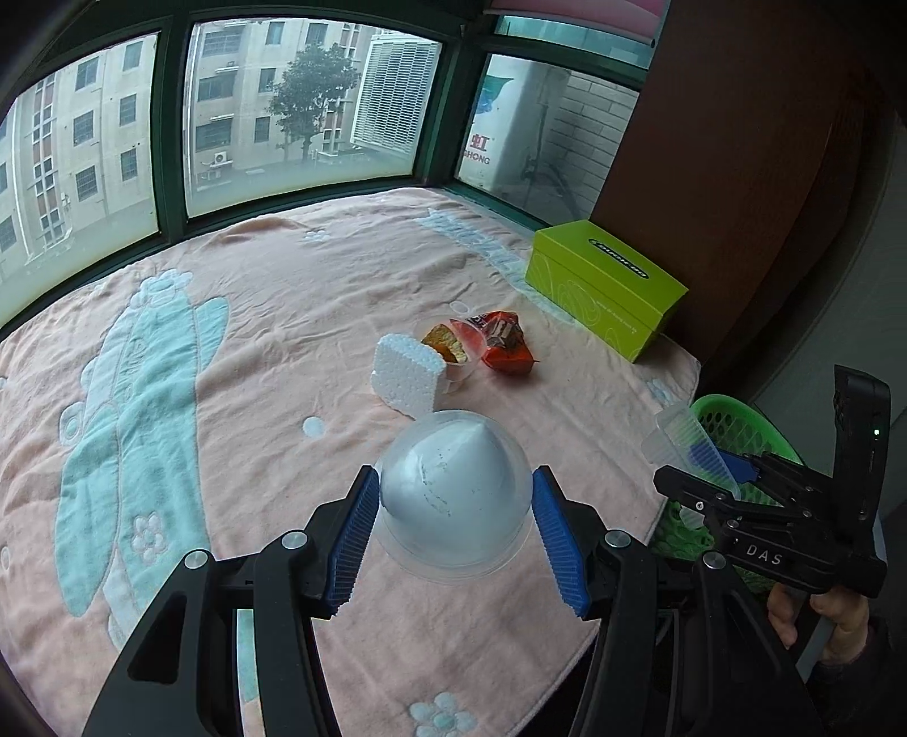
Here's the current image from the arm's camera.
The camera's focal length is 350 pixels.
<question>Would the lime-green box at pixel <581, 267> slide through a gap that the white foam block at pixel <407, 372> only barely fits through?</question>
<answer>no</answer>
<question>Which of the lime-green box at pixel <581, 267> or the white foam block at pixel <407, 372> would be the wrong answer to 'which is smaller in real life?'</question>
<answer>the lime-green box</answer>
